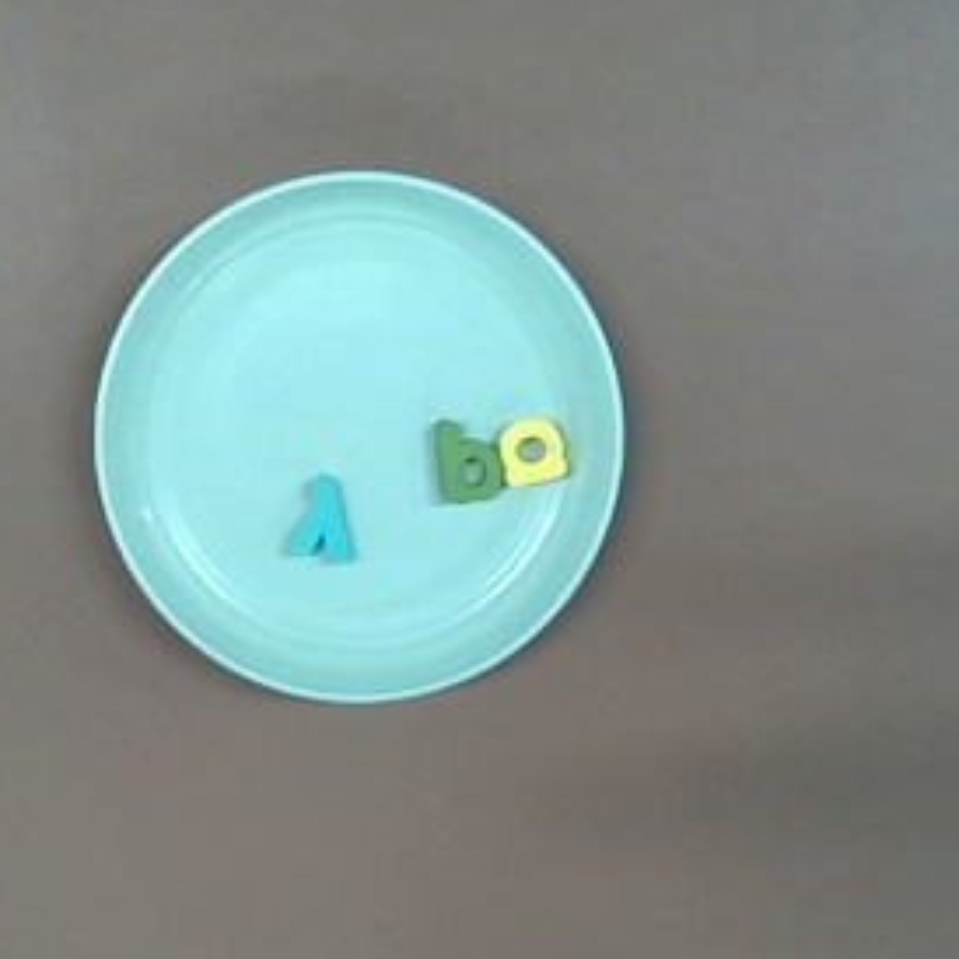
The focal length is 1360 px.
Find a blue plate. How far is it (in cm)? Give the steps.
Position in the image: (341, 313)
Opposite edges: (358, 173), (358, 701)
Size in pixels = 701 - 173 = 528 px
Physical size ≈ 19.8 cm
Depth = focal length · physical size / size in pixels = 1360 · 19.8 / 528 = 51.0 cm
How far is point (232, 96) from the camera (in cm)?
49.9
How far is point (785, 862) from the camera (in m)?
0.575
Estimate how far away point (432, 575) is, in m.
0.539
